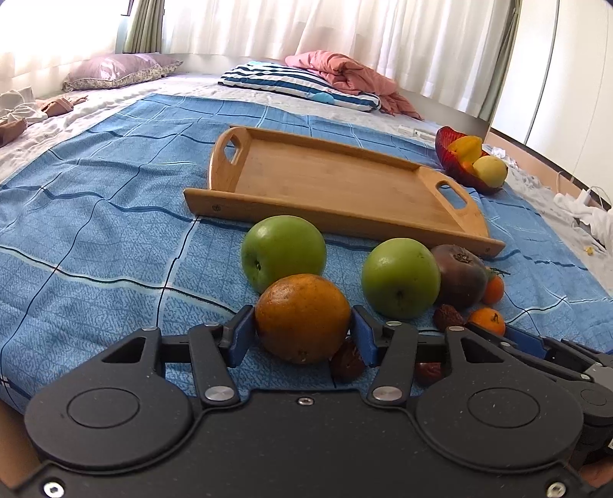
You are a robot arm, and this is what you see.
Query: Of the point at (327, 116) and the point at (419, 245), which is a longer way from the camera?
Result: The point at (327, 116).
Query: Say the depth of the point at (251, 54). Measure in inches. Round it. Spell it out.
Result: Fifty-six inches.
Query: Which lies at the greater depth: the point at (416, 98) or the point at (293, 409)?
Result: The point at (416, 98).
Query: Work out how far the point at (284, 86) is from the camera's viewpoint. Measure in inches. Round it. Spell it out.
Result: Forty-three inches.
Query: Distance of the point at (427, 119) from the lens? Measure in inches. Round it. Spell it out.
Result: Sixty-six inches.
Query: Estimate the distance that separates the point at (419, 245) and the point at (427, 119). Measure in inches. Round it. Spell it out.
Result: Seventy-three inches.
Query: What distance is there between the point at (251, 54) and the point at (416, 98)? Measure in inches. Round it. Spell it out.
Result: Forty-three inches.
